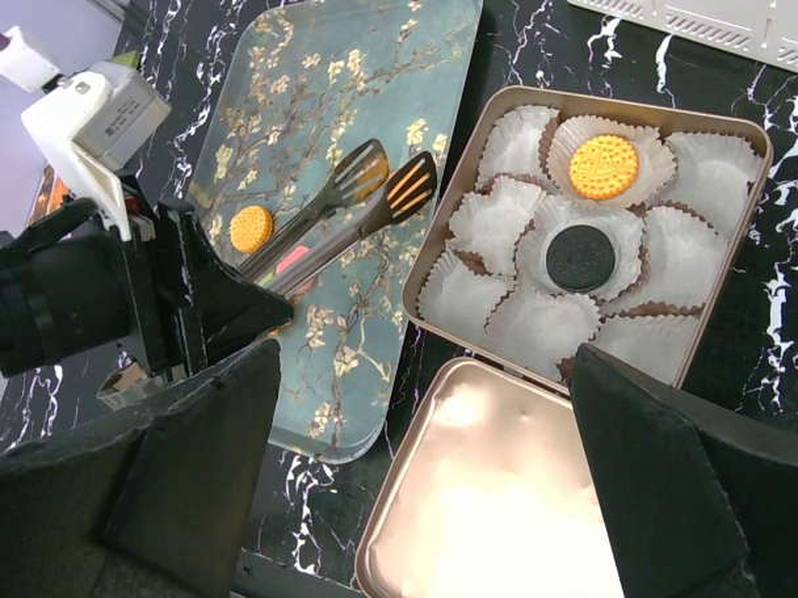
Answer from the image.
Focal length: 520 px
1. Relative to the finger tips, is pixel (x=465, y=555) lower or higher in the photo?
In the photo, pixel (x=465, y=555) appears lower than the finger tips.
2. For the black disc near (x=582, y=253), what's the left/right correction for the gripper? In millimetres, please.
Maybe 110 mm to the right.
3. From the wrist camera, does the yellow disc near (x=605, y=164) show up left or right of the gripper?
Right, no doubt.
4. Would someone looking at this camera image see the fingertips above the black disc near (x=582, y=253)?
No.
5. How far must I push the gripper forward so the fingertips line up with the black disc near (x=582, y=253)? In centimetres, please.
Roughly 16.3 cm ahead of the tips.
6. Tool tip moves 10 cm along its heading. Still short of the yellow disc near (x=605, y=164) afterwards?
yes
